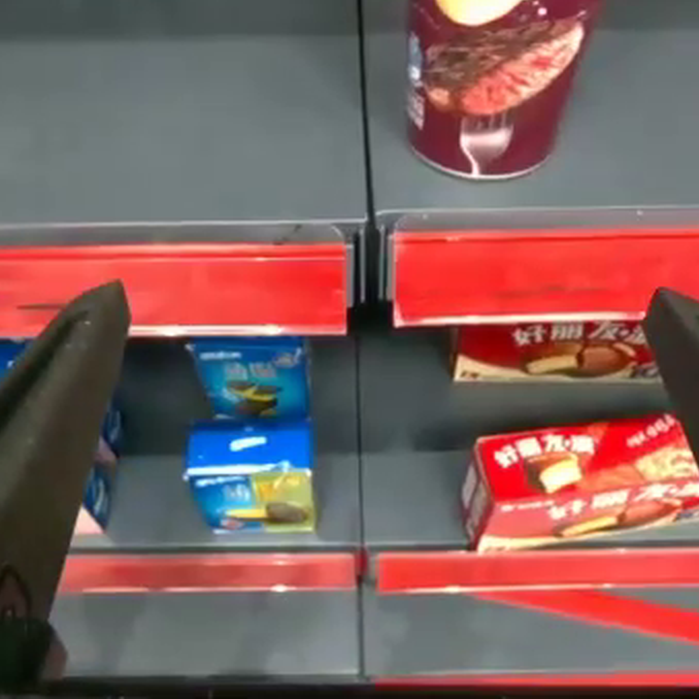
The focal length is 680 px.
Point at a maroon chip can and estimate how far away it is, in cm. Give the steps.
Position in the image: (491, 50)
Edge pixels: (409, 68), (576, 68)
Apparent span = 576 - 409 = 167 px
Real span ≈ 6.2 cm
Distance = focal length × real span / apparent span = 680 × 6.2 / 167 = 25.2 cm
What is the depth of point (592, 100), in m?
0.312
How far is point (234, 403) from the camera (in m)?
0.593
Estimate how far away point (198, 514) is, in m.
0.563
